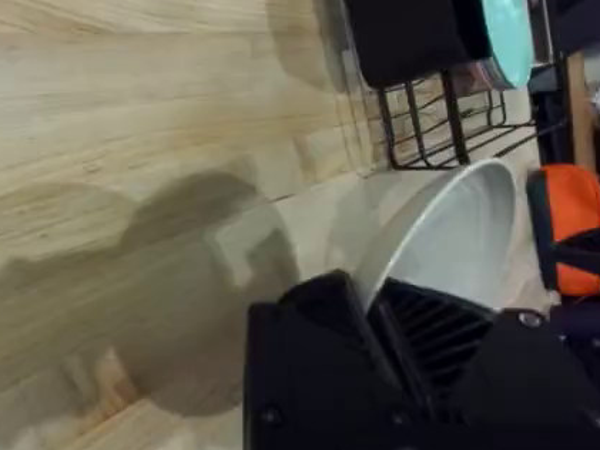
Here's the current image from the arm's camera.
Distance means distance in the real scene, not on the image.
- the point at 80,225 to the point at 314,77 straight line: 27.7 cm
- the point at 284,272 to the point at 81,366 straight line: 19.1 cm
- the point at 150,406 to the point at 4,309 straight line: 11.4 cm
